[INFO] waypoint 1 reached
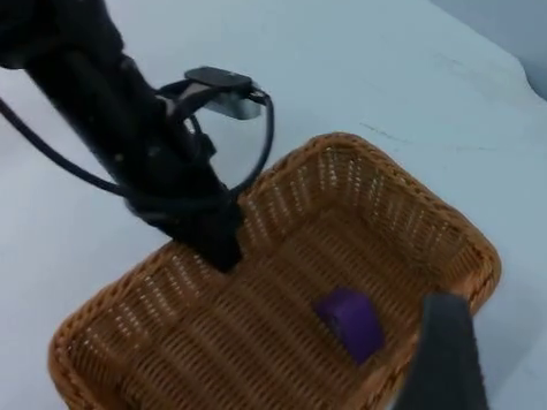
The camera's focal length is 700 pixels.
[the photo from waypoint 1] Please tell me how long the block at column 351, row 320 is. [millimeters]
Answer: 58 millimeters.
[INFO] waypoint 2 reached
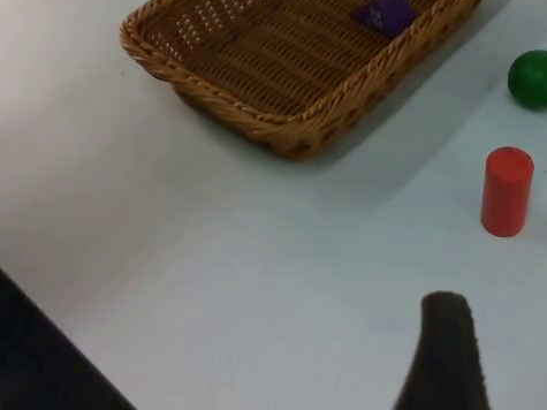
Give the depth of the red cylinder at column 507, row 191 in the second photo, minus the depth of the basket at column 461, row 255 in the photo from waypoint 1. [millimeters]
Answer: -146 millimeters.
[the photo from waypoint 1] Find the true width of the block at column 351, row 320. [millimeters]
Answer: 36 millimeters.
